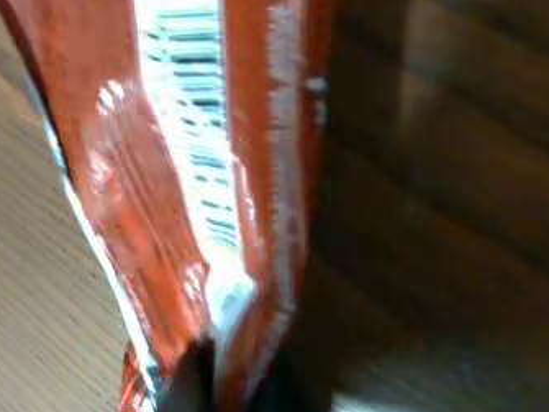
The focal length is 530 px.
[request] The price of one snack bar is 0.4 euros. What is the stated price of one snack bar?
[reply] 0.4 euros
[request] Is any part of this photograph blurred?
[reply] Yes, it is blurred.
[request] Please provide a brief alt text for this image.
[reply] Blurry close-up of a reddish wrapper on a wooden surface
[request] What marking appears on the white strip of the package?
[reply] The white strip bears a barcode made up of dark parallel bars.
[request] From the camera, how far is the barcode at 200,119, in inches?
[reply] 2.7 inches
